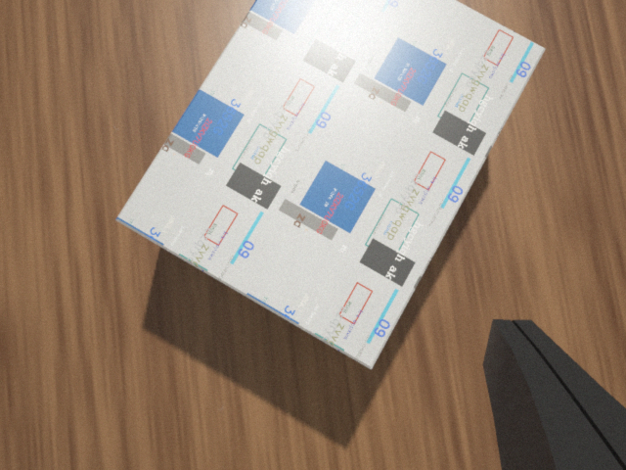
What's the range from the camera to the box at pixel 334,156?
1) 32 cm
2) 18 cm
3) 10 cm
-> 2
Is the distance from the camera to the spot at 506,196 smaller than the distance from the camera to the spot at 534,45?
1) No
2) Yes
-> 1
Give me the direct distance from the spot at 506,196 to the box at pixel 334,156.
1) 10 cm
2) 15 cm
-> 1
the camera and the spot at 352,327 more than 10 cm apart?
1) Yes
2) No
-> 1
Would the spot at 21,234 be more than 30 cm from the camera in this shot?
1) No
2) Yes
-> 1
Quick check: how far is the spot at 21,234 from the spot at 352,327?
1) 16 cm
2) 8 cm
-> 1
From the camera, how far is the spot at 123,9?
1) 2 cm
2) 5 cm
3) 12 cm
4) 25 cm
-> 4
